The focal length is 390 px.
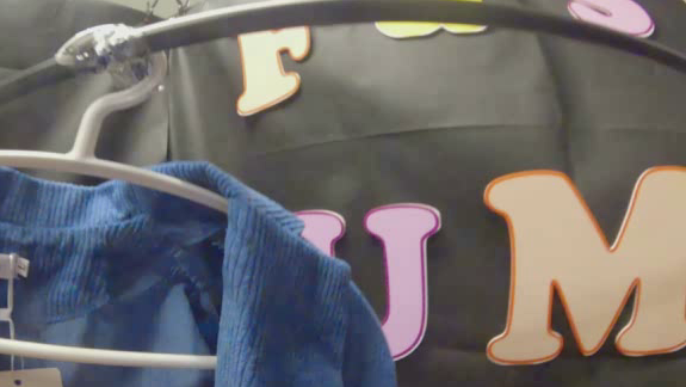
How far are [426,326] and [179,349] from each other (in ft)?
1.513

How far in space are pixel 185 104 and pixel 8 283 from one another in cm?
91.6

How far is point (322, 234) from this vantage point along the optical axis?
652 mm

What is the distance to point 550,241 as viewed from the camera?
1.546 feet

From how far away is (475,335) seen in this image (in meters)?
0.501

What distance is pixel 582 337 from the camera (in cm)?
42.8

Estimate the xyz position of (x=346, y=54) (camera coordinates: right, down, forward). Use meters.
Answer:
(0.019, -0.319, 0.721)

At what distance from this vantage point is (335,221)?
2.114 ft

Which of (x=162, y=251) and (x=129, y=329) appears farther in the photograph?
(x=162, y=251)

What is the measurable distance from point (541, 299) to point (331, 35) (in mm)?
678

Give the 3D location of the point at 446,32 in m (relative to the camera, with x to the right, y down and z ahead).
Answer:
(0.206, -0.347, 0.641)

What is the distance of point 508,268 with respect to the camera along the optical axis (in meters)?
0.498

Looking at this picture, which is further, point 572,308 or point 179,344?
point 572,308

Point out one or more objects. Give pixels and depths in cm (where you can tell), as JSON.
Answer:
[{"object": "blue corduroy shirt", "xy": [123, 305], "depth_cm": 14.2}, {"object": "white hanger", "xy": [31, 157]}]

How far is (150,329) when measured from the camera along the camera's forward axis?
0.148 metres

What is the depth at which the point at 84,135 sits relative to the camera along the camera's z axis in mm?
133

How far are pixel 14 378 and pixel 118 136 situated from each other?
2.605 ft

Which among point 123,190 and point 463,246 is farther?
point 463,246
